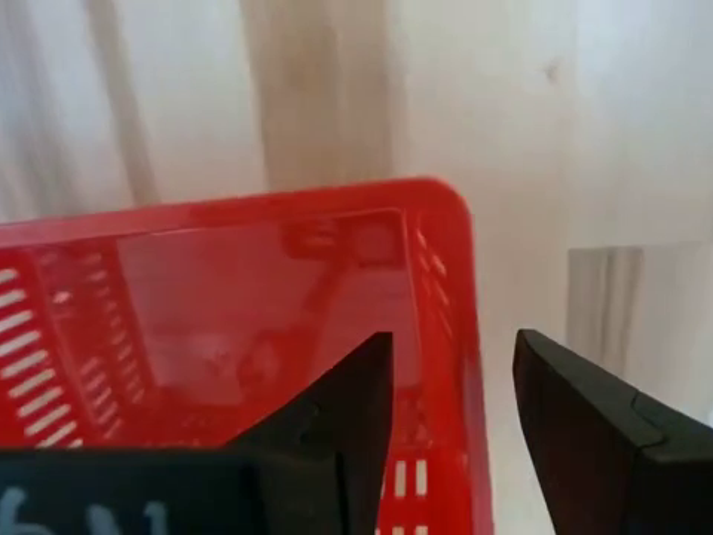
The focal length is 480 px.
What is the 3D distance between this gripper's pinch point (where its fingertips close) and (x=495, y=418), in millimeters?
70

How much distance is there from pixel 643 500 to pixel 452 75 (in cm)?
11.3

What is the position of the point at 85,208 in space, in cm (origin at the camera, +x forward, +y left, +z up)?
(16.1, 8.4, 1.8)

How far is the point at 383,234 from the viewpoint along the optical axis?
0.481 feet

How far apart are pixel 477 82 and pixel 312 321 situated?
8.8 centimetres

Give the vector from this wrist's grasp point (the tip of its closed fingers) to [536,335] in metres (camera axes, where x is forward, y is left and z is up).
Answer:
(-0.007, -0.016, 0.005)

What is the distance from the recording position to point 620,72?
4.91 inches

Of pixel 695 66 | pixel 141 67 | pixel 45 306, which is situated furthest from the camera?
pixel 45 306

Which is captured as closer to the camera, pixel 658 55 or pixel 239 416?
pixel 658 55

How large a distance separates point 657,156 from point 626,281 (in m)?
0.04

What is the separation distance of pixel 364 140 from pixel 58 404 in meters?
0.13

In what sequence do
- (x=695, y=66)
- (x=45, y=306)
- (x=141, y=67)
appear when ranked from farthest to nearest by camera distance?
(x=45, y=306), (x=141, y=67), (x=695, y=66)

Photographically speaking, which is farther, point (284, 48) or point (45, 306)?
point (45, 306)

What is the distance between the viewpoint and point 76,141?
155 mm

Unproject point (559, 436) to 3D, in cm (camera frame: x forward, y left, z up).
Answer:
(7.8, -3.4, -2.9)

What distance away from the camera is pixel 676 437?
5.7 centimetres

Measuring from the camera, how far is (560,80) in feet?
0.42

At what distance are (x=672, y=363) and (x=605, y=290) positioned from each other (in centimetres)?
3.6

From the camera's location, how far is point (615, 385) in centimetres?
7.3

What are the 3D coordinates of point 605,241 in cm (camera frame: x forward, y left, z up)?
(13.9, -7.6, 0.8)

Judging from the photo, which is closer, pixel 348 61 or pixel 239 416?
pixel 348 61

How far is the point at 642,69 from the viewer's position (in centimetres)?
12.3

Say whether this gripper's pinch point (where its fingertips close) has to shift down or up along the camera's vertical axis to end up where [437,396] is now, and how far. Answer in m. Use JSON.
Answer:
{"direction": "down", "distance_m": 0.021}

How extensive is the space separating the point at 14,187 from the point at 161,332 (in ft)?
0.20

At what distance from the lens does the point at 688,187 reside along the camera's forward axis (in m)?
0.13

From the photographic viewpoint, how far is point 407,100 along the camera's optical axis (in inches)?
5.35

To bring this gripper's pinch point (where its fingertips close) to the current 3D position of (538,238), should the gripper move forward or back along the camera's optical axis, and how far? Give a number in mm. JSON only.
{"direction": "forward", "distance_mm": 35}
